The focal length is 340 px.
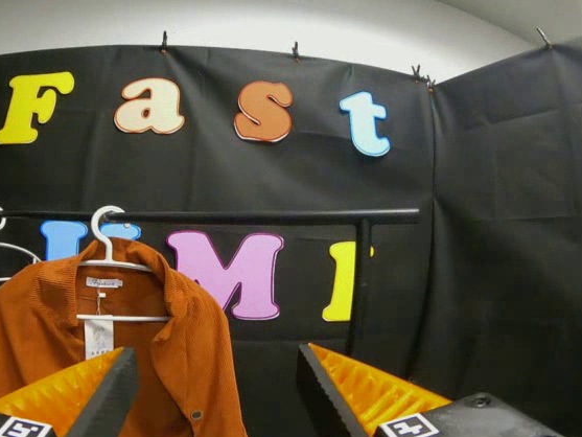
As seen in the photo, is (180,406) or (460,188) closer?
(180,406)

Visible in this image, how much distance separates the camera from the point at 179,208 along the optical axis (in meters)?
0.967

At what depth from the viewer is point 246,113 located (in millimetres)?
1080

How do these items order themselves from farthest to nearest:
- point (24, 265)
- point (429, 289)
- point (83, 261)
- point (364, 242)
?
point (429, 289)
point (24, 265)
point (83, 261)
point (364, 242)

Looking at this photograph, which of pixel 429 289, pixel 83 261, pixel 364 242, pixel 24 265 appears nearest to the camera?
pixel 364 242

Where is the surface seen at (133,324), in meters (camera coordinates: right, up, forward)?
(-0.236, -0.193, 0.457)

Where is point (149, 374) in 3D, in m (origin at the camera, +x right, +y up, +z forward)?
(-0.209, -0.290, 0.451)

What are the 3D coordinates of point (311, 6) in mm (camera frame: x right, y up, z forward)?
(207, 1429, 1662)

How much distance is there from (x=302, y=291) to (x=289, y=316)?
96mm

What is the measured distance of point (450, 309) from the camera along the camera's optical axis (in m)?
1.029

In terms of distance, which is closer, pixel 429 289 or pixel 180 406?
pixel 180 406

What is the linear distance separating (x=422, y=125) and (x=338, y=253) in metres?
0.686

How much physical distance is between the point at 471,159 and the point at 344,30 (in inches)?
47.29

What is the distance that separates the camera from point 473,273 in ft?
3.239

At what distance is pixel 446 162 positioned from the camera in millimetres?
1169

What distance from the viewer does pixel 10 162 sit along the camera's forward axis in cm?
80.9

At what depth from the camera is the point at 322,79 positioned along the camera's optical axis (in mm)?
1193

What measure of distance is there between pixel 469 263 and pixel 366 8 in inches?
74.64

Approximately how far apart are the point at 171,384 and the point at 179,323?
120 mm

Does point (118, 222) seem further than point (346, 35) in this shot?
No

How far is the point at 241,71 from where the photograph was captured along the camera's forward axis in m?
1.103

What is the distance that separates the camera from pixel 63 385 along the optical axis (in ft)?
0.306

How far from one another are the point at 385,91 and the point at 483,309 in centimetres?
98.9
